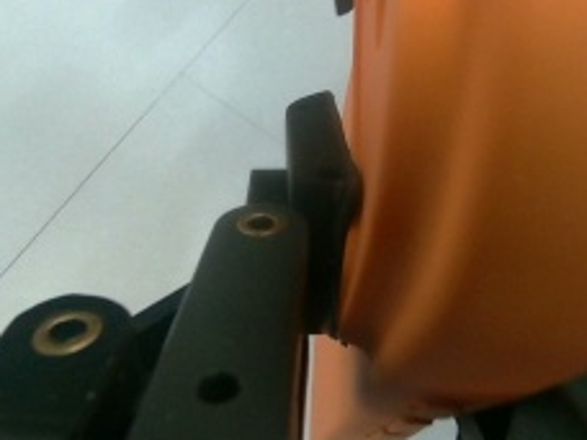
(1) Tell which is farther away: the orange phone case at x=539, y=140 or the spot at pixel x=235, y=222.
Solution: the spot at pixel x=235, y=222
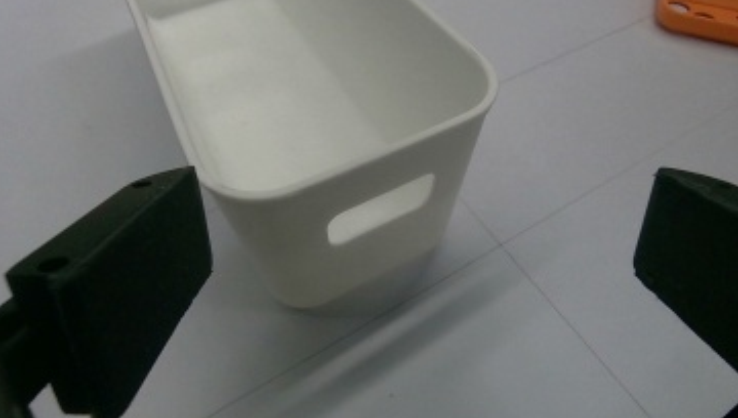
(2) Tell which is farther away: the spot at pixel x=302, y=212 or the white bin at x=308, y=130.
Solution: the white bin at x=308, y=130
